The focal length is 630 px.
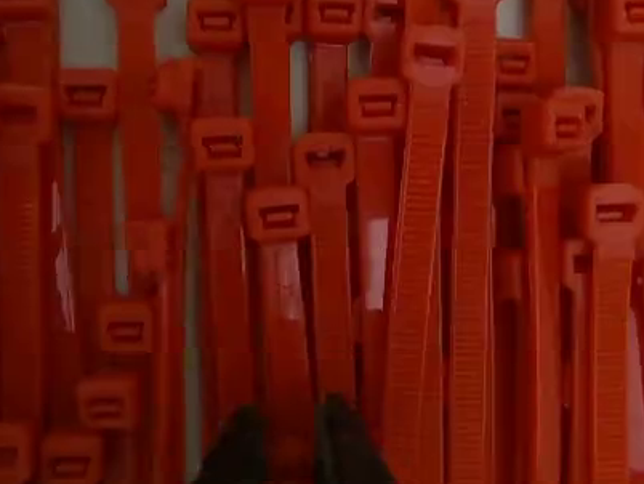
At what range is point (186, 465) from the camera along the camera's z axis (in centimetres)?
10.1

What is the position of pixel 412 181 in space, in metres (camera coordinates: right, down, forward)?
(0.014, -0.009, 0.095)

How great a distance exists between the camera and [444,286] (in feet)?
0.338

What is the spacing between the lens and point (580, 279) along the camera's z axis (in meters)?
0.102

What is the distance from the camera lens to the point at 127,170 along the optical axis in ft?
0.317

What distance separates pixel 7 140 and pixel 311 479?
0.070m

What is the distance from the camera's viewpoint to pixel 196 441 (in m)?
0.103

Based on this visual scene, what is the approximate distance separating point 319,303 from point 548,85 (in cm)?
5.5

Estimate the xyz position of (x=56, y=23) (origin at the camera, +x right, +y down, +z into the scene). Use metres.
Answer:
(-0.042, -0.035, 0.095)

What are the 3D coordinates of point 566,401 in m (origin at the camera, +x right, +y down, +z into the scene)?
(0.040, 0.026, 0.106)

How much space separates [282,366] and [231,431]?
19 mm

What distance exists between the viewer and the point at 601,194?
0.098 meters

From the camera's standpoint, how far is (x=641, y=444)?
106mm

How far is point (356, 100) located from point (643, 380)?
6.5cm

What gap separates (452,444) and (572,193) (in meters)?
0.045

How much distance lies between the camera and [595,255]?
0.332 ft

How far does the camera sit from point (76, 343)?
0.096 meters
